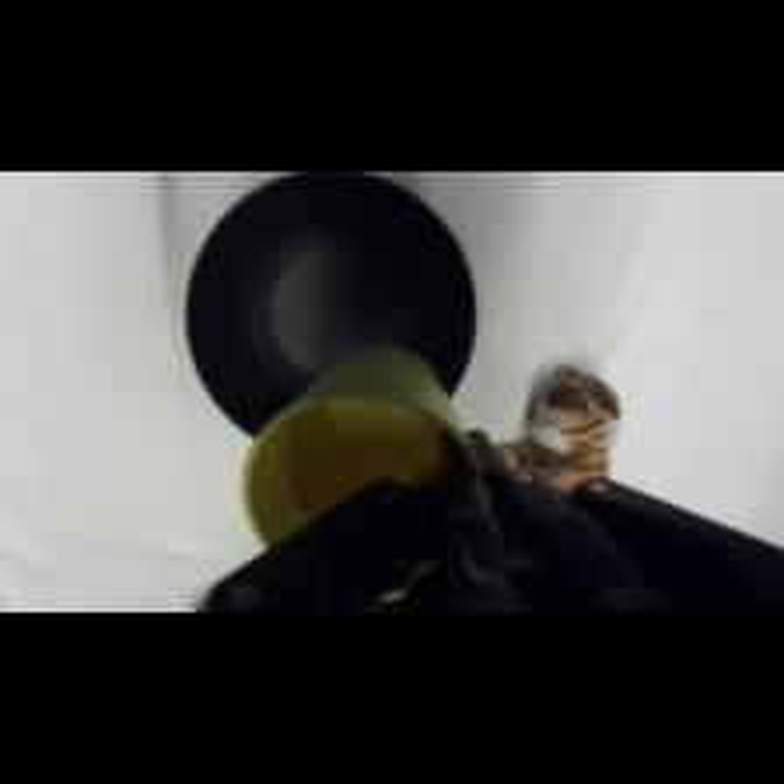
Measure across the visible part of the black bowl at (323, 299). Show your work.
Physical size ≈ 17.0 cm
Edge pixels: (188, 322), (468, 262)
Apparent size = sqrt((468 - 188)^2 + (322 - 262)^2) = 286 px
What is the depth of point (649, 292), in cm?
33.8
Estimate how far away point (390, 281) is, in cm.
31.0
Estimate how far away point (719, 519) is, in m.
0.416
